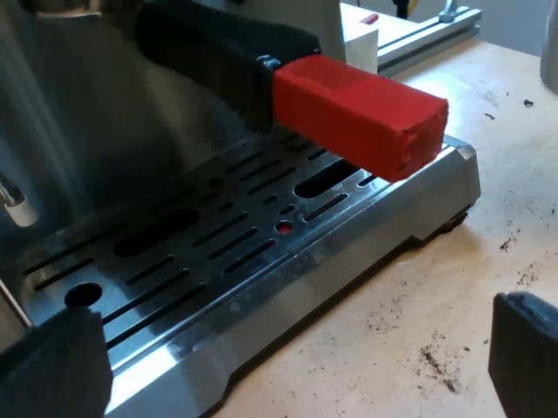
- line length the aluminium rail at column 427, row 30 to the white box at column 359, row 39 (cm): 19
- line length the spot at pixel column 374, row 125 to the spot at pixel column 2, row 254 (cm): 25
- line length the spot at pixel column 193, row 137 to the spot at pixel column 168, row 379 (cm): 18
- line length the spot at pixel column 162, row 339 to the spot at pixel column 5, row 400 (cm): 17
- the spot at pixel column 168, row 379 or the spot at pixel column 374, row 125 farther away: spot at pixel column 168, row 379
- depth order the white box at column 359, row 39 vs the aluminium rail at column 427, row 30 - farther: aluminium rail
